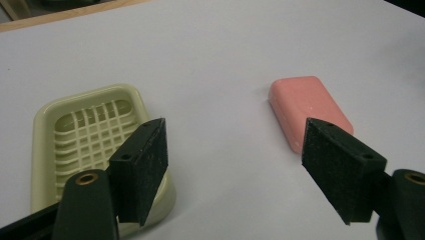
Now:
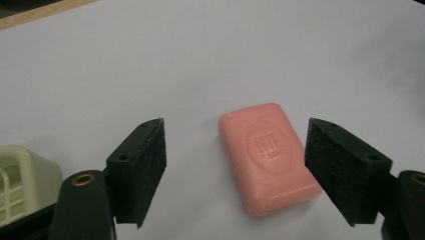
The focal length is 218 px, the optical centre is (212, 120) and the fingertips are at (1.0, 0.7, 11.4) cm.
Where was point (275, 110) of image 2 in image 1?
[315, 81]
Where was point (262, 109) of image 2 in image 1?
[305, 79]
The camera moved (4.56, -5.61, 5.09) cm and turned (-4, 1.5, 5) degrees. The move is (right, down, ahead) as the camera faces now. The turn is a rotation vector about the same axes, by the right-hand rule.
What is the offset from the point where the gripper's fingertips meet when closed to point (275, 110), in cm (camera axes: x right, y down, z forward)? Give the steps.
In image 1: (315, 81)
Lens distortion: small
Corrected for the turn = (315, 81) rotated by (4, -1.5, -5) degrees = (305, 57)
Shift in y = 57 − 110 = -53 px
Pixels from centre = 57 − 120 = -63 px
Depth = (focal length × move down − pixels from centre × move ahead) / shift = (218 × (-5.61) − (-63) × 5.09) / (-53) = (-1222.98 − (-320.67)) / (-53) = -902.31 / (-53) = 17.0 cm
Right of the camera = (x − centre x) × depth / focal length = (275 − 212) × 17.0 / 218 = 4.9 cm
Down from the camera = (y − centre y) × depth / focal length = (110 − 120) × 17.0 / 218 = -0.8 cm
From the fingertips = (right, down, depth) − fingertips = (4.9, -0.8, 17.0) − (1.0, 0.7, 11.4) = (3.9, -1.5, 5.6) cm
Would closing now pinch that exact spot? no
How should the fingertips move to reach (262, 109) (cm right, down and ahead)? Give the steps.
In image 1: (305, 79)
Lens distortion: small
Corrected for the turn = (305, 79) rotated by (4, -1.5, -5) degrees = (295, 56)
Shift in y = 56 − 109 = -53 px
Pixels from centre = 56 − 120 = -64 px
Depth = (focal length × move down − pixels from centre × move ahead) / shift = (218 × (-5.61) − (-64) × 5.09) / (-53) = (-1222.98 − (-325.76)) / (-53) = -897.22 / (-53) = 16.9 cm
Right of the camera = (x − centre x) × depth / focal length = (262 − 212) × 16.9 / 218 = 3.9 cm
Down from the camera = (y − centre y) × depth / focal length = (109 − 120) × 16.9 / 218 = -0.9 cm
From the fingertips = (right, down, depth) − fingertips = (3.9, -0.9, 16.9) − (1.0, 0.7, 11.4) = (2.9, -1.6, 5.5) cm
Would closing now pinch that exact spot? no
